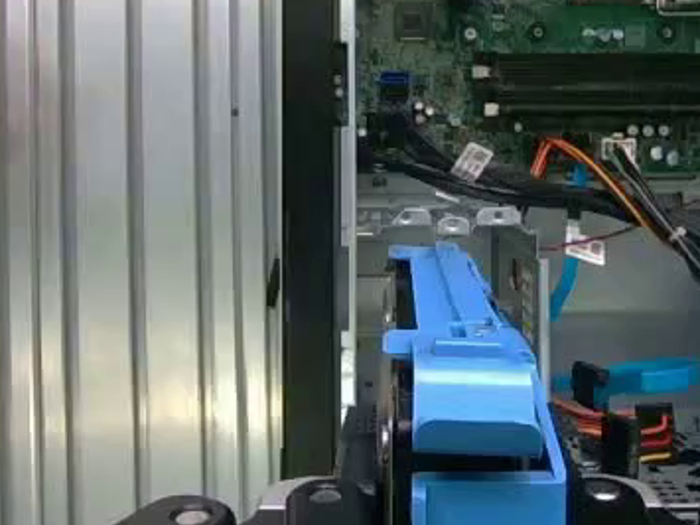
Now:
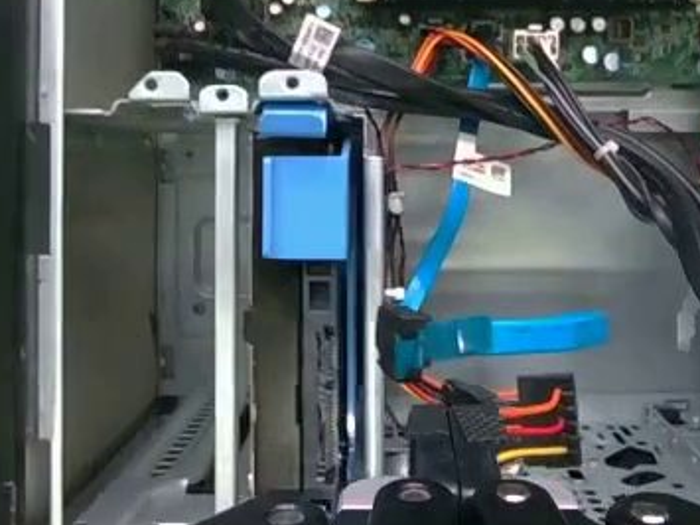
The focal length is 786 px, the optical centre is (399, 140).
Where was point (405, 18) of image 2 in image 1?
[518, 126]
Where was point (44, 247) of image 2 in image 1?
[345, 326]
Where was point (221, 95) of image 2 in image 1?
[452, 223]
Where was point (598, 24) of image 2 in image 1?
[663, 130]
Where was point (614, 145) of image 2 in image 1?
[682, 230]
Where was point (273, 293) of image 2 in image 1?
hidden
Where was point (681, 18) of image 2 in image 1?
out of view
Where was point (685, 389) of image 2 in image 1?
out of view
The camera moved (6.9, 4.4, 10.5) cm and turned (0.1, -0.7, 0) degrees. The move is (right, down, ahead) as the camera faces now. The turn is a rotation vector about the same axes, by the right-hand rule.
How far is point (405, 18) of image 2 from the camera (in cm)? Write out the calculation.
Same point in image 1: (518, 126)
Lens distortion: small
Without the rotation = (518, 126) rotated by (-0.1, 0.7, 0) degrees = (528, 127)
Disparity in x = 528 - 405 = 123 px
Pixels from centre = 528 - 399 = 129 px
Depth = (focal length * move right - pixels from centre * move ahead) / disparity = (786 * 6.9 - 129 * 10.5) / 123 = (5423.4 - 1354.5) / 123 = 4068.9 / 123 = 33.1 cm
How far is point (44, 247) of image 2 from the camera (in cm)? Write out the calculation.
Same point in image 1: (345, 326)
Lens distortion: small
Without the rotation = (345, 326) rotated by (-0.1, 0.7, 0) degrees = (355, 327)
Disparity in x = 355 - 44 = 311 px
Pixels from centre = 355 - 399 = -44 px
Depth = (focal length * move right - pixels from centre * move ahead) / disparity = (786 * 6.9 - (-44) * 10.5) / 311 = (5423.4 - (-462)) / 311 = 5885.4 / 311 = 18.9 cm
